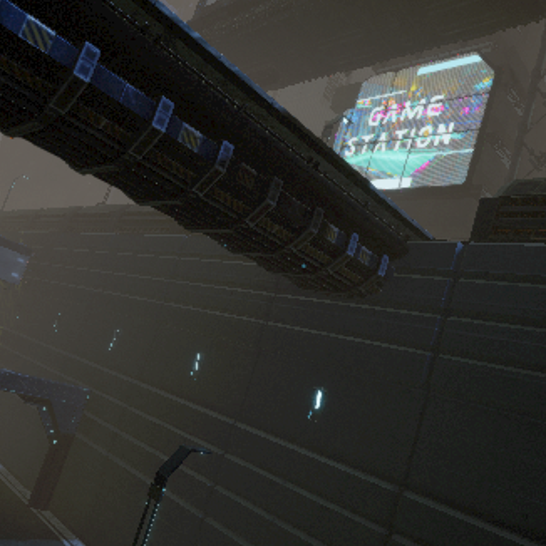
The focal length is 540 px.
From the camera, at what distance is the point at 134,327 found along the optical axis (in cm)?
2222

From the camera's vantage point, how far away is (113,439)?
20.1m

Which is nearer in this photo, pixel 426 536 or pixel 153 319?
pixel 426 536

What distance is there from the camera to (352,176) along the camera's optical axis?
38.6 ft

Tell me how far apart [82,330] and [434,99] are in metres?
21.8

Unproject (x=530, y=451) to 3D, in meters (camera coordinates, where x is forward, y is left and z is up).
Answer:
(10.15, -5.12, -3.56)

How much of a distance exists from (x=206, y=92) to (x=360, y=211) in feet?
15.1

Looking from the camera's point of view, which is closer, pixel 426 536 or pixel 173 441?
pixel 426 536

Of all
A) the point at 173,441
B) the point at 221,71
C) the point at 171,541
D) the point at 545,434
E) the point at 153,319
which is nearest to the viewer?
the point at 221,71

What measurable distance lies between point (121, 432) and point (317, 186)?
43.5ft

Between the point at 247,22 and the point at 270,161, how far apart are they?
1882cm

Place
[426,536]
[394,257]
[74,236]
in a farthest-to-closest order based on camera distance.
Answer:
1. [74,236]
2. [394,257]
3. [426,536]

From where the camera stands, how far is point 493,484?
34.1ft

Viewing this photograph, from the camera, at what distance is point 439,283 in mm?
12763

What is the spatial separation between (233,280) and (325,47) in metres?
13.9

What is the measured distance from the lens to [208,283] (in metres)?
19.7

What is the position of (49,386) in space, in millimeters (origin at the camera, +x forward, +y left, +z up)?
(21212, 8637, -4457)

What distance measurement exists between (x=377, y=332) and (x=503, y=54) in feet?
69.2

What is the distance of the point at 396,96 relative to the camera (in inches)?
1242

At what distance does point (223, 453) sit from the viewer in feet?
52.4

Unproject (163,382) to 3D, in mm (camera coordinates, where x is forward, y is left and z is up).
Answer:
(19490, 3926, -4021)

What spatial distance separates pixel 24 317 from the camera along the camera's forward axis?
30.7 m

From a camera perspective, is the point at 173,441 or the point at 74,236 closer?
the point at 173,441
